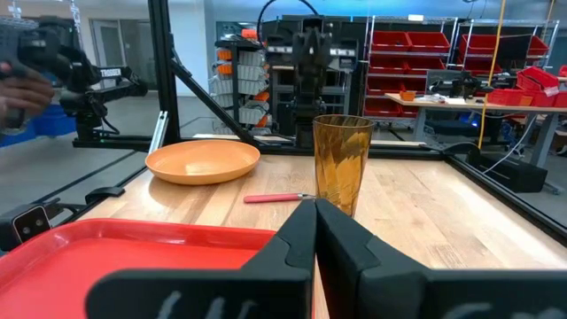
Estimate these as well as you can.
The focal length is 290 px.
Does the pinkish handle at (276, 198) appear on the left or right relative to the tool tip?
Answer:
The answer is left.
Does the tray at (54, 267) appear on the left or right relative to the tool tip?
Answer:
The answer is left.
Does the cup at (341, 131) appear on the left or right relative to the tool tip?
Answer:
The answer is right.
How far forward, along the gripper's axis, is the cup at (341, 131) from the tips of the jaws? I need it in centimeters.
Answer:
26.7 centimeters or so.
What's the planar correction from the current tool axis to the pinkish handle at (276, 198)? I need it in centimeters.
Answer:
It's 2.6 centimeters to the left and 18.5 centimeters down in the gripper's frame.
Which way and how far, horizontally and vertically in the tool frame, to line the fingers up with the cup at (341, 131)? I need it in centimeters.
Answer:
Aligning the claw with the cup at (341, 131) in the gripper frame takes 6.3 centimeters to the right and 4.0 centimeters down.
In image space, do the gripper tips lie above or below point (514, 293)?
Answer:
The gripper tips appear above point (514, 293) in the photo.
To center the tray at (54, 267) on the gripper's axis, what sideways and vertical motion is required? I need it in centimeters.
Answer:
The sideways and vertical offset from the gripper's axis to the tray at (54, 267) is 28.0 centimeters to the left and 17.7 centimeters down.
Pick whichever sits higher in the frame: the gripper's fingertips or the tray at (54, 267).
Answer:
The gripper's fingertips are higher in the frame.
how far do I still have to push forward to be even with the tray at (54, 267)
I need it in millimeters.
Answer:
169 millimeters from the fingertips.
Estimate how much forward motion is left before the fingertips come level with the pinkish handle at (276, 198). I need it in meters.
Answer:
About 0.356 meters, forward only.
